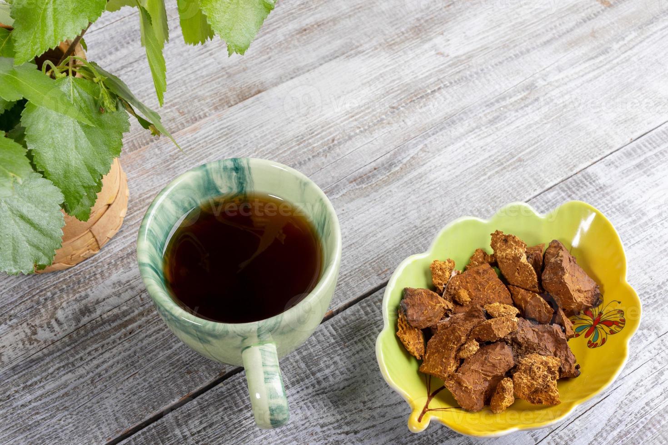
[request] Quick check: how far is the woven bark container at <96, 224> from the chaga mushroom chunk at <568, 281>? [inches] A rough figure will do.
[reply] Estimated: 10 in.
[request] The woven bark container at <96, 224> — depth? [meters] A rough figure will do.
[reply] Estimated at 0.49 m.
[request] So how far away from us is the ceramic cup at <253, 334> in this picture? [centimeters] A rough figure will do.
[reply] 40 cm or so.
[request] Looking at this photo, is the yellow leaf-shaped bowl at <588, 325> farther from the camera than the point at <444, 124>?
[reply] no
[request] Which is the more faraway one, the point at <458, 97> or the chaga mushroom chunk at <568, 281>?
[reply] The point at <458, 97> is further away.
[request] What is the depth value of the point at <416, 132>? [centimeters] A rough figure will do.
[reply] The depth is 56 cm.
